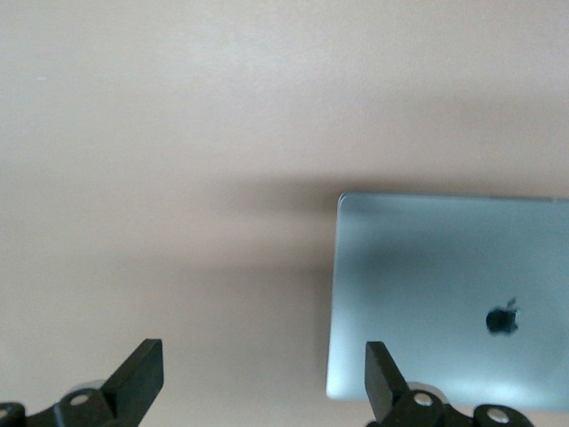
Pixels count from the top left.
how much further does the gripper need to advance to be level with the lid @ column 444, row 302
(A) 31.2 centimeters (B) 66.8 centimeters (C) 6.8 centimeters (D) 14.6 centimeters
(D) 14.6 centimeters

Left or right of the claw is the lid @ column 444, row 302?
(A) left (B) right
(B) right

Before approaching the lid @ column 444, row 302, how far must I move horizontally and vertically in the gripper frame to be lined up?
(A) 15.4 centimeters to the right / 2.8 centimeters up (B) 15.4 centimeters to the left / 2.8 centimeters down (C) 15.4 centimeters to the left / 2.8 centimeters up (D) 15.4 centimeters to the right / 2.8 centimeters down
(D) 15.4 centimeters to the right / 2.8 centimeters down

